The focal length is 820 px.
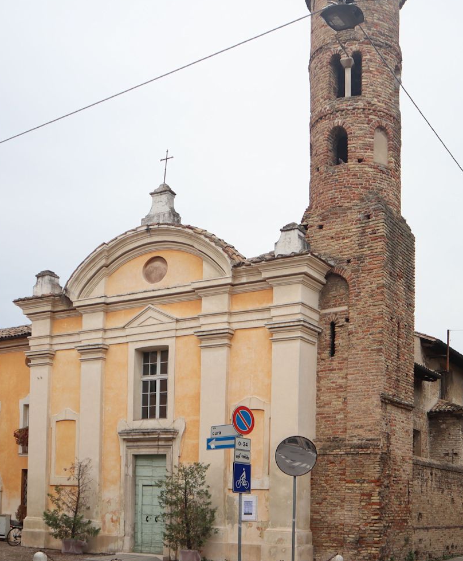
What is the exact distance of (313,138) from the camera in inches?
816

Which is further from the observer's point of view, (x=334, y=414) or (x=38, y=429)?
(x=38, y=429)

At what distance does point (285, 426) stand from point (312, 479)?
1.40 m

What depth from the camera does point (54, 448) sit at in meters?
21.4

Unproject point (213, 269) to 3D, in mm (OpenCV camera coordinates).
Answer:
(-432, -274, 19557)

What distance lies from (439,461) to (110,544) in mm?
10549

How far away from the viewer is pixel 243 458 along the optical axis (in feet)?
43.5

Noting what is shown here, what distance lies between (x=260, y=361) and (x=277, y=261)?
228cm

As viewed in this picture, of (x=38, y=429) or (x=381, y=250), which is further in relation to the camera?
(x=38, y=429)

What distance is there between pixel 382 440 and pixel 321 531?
234 centimetres

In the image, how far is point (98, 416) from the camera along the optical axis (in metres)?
20.6

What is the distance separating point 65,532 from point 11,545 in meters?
2.41

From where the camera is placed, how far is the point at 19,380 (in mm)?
23756

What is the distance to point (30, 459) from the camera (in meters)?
21.6

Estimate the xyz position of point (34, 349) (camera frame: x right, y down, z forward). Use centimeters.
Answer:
(-536, 187, 2222)

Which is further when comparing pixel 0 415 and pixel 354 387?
pixel 0 415

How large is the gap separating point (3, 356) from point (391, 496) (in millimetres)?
12509

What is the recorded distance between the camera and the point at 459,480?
2192cm

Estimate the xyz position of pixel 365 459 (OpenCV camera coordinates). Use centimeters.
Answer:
(281, 375, 1734)

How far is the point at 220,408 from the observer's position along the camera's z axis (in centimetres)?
1855

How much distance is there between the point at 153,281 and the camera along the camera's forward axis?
2076cm
